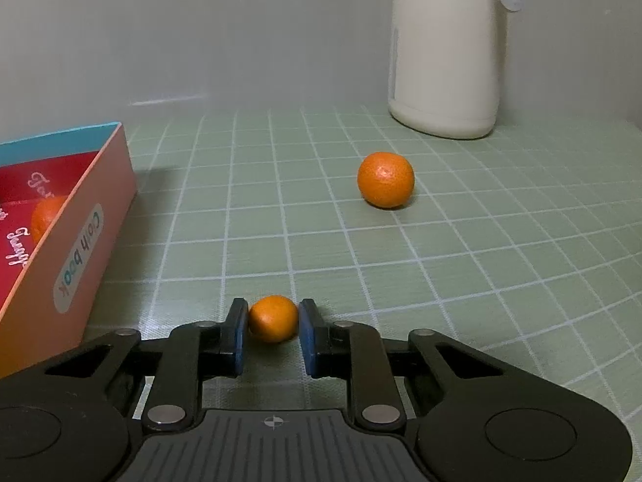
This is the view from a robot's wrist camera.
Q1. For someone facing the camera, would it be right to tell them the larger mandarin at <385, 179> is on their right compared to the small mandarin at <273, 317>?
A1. no

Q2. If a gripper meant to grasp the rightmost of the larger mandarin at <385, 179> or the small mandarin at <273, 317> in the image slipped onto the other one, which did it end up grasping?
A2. the small mandarin

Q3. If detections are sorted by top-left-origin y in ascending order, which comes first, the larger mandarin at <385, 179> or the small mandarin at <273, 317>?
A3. the larger mandarin

